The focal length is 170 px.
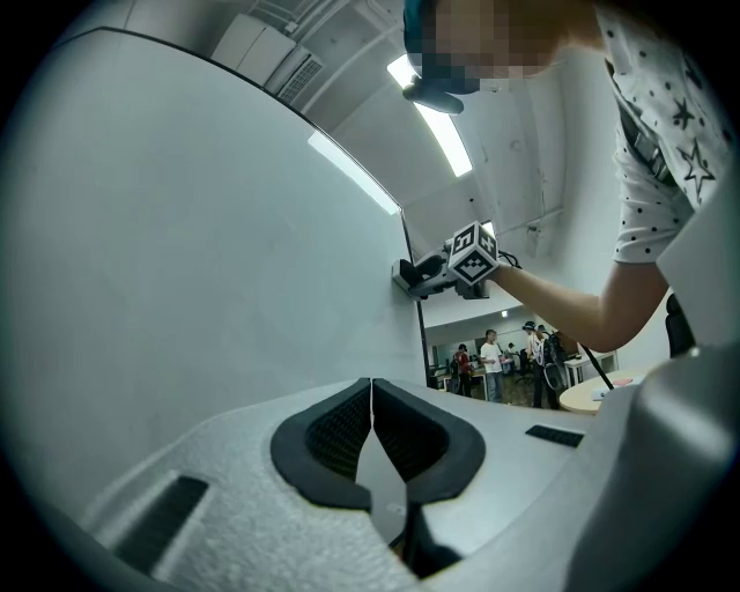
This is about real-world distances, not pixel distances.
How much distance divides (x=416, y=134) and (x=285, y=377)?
253.6 centimetres

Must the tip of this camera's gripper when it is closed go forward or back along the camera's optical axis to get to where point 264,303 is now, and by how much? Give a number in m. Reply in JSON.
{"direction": "forward", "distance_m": 0.058}

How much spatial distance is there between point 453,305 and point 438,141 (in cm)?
415.4

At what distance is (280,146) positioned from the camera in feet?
0.78

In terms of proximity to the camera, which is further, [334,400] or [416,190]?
[416,190]

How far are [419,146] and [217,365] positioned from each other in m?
2.61

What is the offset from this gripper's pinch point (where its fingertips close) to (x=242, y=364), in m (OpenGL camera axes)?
(-0.126, -0.012, -0.023)

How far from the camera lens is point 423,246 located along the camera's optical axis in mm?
3584

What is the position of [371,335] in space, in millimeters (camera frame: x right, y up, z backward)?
(2, -70, -285)

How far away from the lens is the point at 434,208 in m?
2.67

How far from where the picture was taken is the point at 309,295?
0.21 meters

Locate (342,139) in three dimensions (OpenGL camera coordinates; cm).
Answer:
(-33.2, 184.6, -166.1)

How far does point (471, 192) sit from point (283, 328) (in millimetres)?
3187

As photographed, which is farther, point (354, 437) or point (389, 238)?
point (389, 238)

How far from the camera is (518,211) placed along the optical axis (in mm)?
2399

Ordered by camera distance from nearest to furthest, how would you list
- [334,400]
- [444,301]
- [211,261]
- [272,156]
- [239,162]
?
[334,400], [211,261], [239,162], [272,156], [444,301]

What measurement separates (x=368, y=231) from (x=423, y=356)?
325mm

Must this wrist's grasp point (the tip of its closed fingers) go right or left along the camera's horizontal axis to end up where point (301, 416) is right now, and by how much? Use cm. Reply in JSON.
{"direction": "left", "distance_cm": 3.7}

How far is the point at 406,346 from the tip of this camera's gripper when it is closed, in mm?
264

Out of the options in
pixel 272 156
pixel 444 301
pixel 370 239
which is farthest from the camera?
pixel 444 301

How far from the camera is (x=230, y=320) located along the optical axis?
0.14 meters

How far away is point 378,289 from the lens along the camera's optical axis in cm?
34.0

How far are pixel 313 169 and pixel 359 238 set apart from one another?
17.0 centimetres

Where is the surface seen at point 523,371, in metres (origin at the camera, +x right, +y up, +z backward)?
(4.122, -2.109, -3.595)

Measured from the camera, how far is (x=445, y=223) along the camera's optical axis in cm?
297.8

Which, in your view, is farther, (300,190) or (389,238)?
(389,238)

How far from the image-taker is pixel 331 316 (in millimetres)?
233
